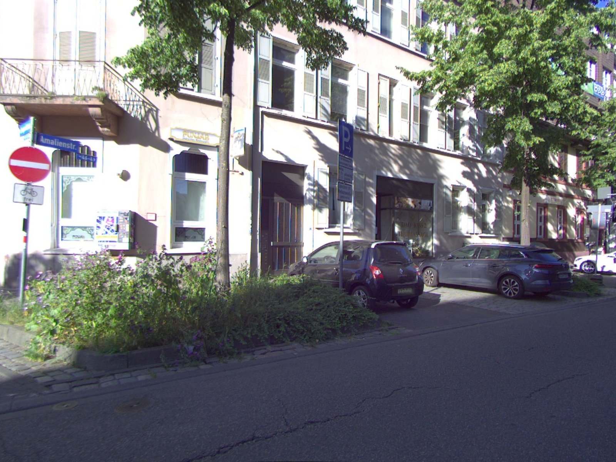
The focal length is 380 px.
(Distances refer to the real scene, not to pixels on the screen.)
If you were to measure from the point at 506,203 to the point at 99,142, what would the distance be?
20586 millimetres

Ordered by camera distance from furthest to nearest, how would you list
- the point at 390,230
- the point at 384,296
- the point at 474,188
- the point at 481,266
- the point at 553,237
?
the point at 553,237 > the point at 474,188 > the point at 390,230 > the point at 481,266 > the point at 384,296

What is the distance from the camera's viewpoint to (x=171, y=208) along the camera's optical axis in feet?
36.8

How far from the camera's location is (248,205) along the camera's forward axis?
40.5ft

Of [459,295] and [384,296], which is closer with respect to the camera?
[384,296]

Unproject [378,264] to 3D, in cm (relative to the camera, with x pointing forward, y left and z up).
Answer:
(782, -144, -66)

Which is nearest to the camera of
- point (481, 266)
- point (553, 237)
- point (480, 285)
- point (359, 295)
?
point (359, 295)

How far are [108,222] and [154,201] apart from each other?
1.36 m

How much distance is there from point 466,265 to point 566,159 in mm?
20254

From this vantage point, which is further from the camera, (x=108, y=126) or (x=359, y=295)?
(x=108, y=126)

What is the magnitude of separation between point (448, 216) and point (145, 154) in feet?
46.4

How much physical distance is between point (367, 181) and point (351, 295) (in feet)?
31.1

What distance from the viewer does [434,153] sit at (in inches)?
715

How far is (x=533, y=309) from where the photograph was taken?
338 inches

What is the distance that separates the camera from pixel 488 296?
33.8 ft

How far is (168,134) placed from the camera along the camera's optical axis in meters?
11.0

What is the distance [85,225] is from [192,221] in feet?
10.9

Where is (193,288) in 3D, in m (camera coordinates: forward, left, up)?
(5.72, 1.74, -0.84)

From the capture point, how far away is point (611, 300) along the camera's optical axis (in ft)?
33.8

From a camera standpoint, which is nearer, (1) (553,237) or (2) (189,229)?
(2) (189,229)

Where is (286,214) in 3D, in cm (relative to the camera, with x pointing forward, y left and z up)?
(1373, 79, 57)

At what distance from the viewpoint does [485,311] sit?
810cm

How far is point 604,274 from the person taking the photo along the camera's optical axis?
17.7 meters
